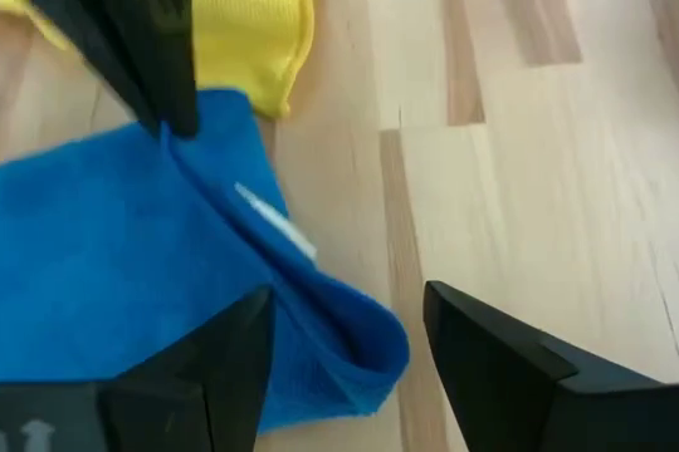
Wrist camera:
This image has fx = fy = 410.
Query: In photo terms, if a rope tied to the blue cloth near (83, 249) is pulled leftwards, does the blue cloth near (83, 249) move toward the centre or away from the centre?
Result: away from the centre
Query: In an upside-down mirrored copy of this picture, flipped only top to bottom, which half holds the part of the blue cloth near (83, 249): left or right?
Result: left
